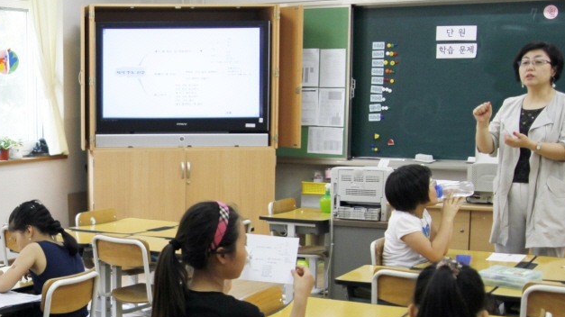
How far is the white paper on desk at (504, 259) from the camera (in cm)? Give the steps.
Edge pixels: (486, 257), (523, 259)
Physical size ≈ 18.0 cm
Size in the image = √((523 − 486)² + (259 − 257)²) = 37 px
Focal length ≈ 930 px
Depth = focal length × physical size / size in the image = 930 × 18.0 / 37 = 452.4 cm
